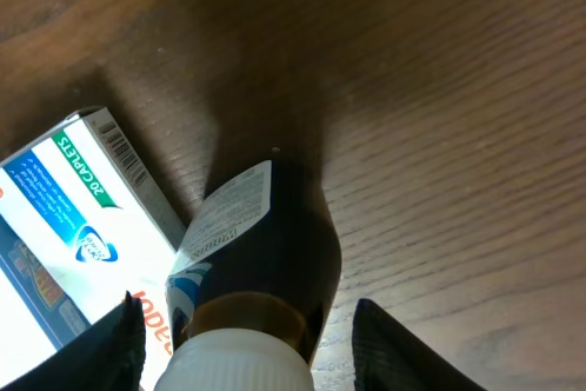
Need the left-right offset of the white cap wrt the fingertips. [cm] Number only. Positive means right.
-0.2

